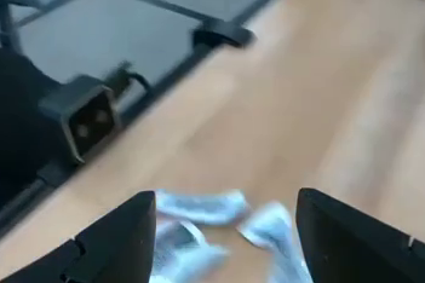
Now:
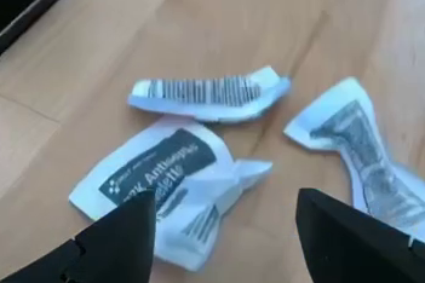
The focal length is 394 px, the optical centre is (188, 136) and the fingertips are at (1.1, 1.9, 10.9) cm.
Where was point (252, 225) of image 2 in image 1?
out of view
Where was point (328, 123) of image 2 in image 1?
[266, 229]
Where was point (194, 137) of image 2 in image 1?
[187, 230]
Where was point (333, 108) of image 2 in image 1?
[269, 220]
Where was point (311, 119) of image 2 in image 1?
[256, 225]
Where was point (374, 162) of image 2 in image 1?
[289, 256]
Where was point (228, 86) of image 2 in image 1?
[212, 201]
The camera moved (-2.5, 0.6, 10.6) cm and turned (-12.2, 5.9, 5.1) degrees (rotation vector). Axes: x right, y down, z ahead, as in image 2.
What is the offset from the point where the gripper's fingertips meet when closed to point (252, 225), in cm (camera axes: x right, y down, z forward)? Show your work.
Same point in image 1: out of view, so can't triangulate
Depth ≈ 12.7 cm
Right of the camera = (x - centre x) * depth / focal length = (252 - 188) * 12.7 / 394 = 2.1 cm
Down from the camera = (y - centre y) * depth / focal length = (225 - 136) * 12.7 / 394 = 2.9 cm
Offset = (right, down, depth) - fingertips = (2.1, 2.9, 12.7) - (1.1, 1.9, 10.9) = (1.0, 1.0, 1.8) cm
Would closing now pinch that exact spot? maybe
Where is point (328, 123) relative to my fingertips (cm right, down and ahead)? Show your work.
Same point in image 1: (266, 229)
Lens distortion: small
With the camera's turn undone = (266, 229) rotated by (12.2, -5.9, -5.1) degrees = (227, 138)
Shift in x = 227 - 328 = -101 px
Pixels from centre = 227 - 188 = 39 px
Depth = (focal length * move right - pixels from centre * move ahead) / shift = (394 * (-2.5) - 39 * 10.6) / (-101) = (-985 - 413.4) / (-101) = -1398.4 / (-101) = 13.8 cm
Right of the camera = (x - centre x) * depth / focal length = (328 - 188) * 13.8 / 394 = 4.9 cm
Down from the camera = (y - centre y) * depth / focal length = (123 - 136) * 13.8 / 394 = -0.5 cm
Offset = (right, down, depth) - fingertips = (4.9, -0.5, 13.8) - (1.1, 1.9, 10.9) = (3.8, -2.4, 2.9) cm
Would closing now pinch that exact spot? no
